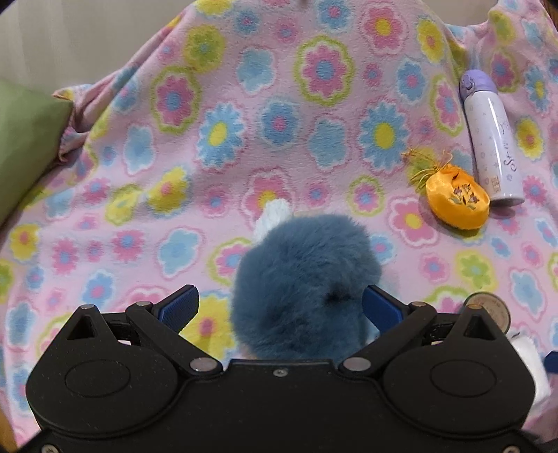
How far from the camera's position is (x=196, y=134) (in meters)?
0.28

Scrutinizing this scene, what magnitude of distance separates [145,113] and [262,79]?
0.492 ft

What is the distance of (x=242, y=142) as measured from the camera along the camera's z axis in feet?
0.88

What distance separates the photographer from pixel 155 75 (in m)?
0.24

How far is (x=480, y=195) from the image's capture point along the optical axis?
0.709 ft

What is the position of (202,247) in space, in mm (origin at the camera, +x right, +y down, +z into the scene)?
(-80, 20, 252)

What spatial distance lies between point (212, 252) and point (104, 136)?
23.2 cm

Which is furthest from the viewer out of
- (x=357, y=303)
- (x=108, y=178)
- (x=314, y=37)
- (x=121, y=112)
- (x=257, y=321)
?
(x=108, y=178)

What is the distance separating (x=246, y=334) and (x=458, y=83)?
15.24 inches

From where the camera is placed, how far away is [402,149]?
0.890ft

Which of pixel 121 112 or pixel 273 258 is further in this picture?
pixel 121 112

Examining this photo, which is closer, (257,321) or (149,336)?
(149,336)

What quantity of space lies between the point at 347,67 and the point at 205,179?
203 millimetres

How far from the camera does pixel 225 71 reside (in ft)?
0.83

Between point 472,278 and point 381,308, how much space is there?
150 millimetres

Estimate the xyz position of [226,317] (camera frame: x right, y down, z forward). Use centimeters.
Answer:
(-4.4, 7.1, 19.5)

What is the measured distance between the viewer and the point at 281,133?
269 mm

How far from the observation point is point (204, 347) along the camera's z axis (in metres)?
0.17

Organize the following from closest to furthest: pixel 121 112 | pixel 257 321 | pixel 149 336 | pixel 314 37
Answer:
pixel 149 336
pixel 257 321
pixel 314 37
pixel 121 112

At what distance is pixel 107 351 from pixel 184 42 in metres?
0.31

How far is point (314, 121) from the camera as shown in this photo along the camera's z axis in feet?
0.87

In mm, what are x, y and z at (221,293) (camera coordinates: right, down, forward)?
(-51, 57, 212)
